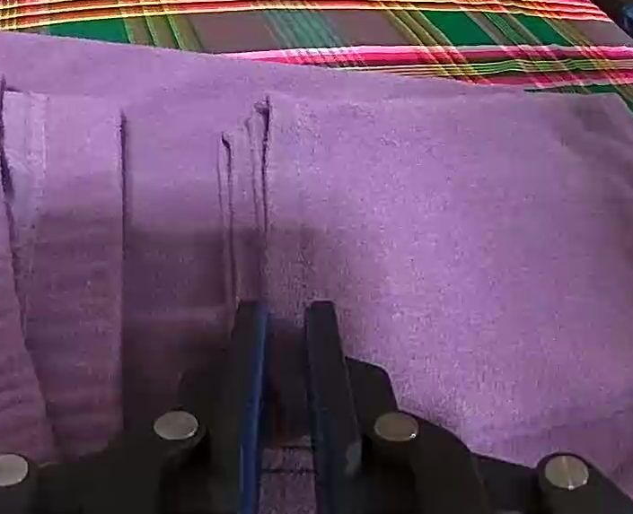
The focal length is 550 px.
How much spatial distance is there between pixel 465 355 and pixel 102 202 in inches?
3.99

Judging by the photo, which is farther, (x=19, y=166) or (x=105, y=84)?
(x=105, y=84)

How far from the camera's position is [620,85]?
0.302 m

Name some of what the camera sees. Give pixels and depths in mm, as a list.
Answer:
- purple garment (474, 245): 158 mm

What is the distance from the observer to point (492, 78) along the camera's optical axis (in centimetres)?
26.0

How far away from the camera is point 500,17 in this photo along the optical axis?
31.3cm

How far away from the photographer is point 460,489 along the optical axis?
2.75 inches

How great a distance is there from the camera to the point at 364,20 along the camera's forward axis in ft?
0.871

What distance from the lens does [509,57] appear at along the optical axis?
280mm

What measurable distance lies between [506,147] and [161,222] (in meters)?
0.122

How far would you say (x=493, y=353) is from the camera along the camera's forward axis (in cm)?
14.1

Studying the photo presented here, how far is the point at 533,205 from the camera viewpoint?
175 millimetres

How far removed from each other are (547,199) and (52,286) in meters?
0.156

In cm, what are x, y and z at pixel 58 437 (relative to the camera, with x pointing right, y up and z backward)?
(-5.4, -4.1, -10.5)

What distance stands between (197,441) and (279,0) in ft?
0.785

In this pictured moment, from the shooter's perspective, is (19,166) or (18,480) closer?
(18,480)

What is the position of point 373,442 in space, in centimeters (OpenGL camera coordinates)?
(0.9, -2.8, -8.0)
